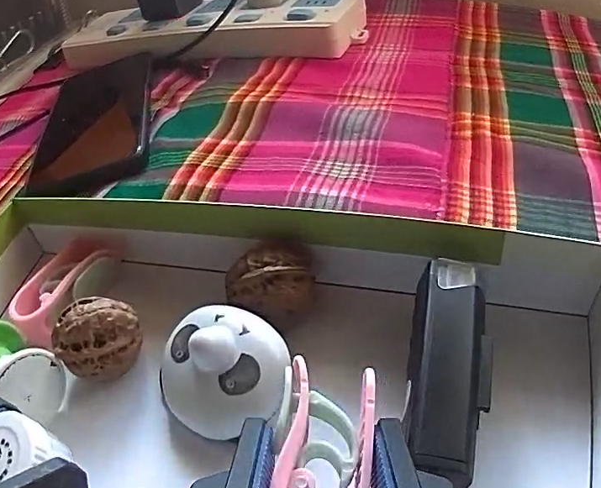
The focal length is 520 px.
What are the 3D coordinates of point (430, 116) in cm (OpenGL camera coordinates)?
(6.8, 6.9, -26.4)

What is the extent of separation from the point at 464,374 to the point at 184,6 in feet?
1.187

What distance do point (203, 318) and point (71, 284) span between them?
66 millimetres

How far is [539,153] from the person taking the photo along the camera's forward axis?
0.753 feet

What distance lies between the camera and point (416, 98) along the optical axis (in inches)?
10.99

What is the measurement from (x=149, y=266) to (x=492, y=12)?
338 mm

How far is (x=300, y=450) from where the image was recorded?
0.358 ft

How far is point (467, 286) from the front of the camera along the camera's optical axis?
0.144 meters

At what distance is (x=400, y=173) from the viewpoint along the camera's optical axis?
230 millimetres

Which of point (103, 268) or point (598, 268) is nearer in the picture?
point (598, 268)

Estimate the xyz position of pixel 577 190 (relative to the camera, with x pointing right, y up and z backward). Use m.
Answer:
(0.123, 0.027, -0.208)

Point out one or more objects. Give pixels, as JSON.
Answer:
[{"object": "pink clip", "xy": [320, 481]}]

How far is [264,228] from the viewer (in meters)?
0.177

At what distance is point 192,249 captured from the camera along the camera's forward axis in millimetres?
194

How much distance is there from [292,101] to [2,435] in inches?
9.10

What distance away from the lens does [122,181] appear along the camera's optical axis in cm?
26.1

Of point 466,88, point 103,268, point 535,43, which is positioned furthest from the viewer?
point 535,43

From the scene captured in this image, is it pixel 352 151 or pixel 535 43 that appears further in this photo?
pixel 535 43
